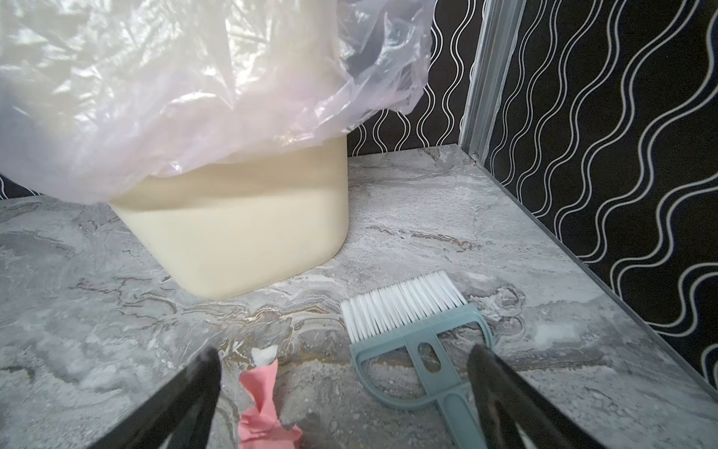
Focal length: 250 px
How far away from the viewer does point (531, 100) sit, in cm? 35.1
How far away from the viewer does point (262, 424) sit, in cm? 16.1
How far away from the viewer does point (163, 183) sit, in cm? 15.3
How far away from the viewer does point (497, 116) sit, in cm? 42.9
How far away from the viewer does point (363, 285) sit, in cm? 24.1
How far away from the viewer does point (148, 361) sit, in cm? 20.3
